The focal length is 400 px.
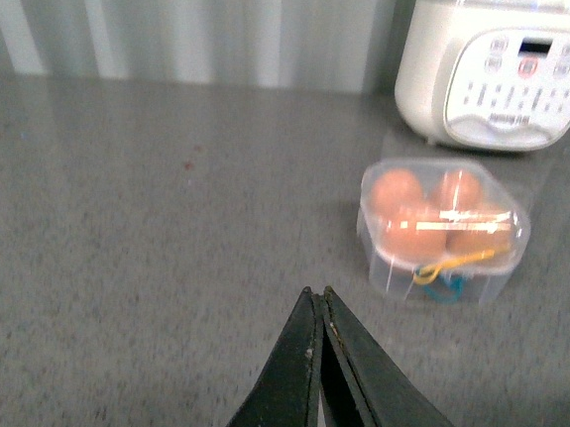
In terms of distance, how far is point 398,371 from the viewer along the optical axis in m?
0.071

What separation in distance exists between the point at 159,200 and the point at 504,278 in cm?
28.6

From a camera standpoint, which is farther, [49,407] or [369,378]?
[49,407]

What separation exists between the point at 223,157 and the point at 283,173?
0.078 meters

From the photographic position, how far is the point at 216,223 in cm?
33.7

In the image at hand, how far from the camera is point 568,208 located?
1.321ft

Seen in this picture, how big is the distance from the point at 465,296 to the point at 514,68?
294 millimetres

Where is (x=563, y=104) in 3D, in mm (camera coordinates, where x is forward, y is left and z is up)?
(446, -310, 122)

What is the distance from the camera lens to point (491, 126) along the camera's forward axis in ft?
1.515

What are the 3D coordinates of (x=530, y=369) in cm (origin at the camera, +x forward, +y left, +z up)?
(22.8, -14.2, -9.0)

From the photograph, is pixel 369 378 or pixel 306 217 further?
pixel 306 217

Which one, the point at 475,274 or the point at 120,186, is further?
the point at 120,186

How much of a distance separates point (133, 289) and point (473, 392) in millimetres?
215

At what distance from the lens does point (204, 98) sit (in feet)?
2.141

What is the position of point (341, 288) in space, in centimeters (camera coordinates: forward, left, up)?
(27.6, -3.9, -5.2)

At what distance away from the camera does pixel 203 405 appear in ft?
0.647

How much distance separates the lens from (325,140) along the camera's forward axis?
515mm

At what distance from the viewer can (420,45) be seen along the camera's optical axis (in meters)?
0.488

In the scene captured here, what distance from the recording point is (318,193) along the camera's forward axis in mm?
392

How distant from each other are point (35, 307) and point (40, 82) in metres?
0.588

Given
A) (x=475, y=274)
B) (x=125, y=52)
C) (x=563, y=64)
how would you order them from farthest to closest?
(x=125, y=52) > (x=563, y=64) > (x=475, y=274)

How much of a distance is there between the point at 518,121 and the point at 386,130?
16.2cm

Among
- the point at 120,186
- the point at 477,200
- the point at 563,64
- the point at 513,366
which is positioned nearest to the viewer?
the point at 513,366
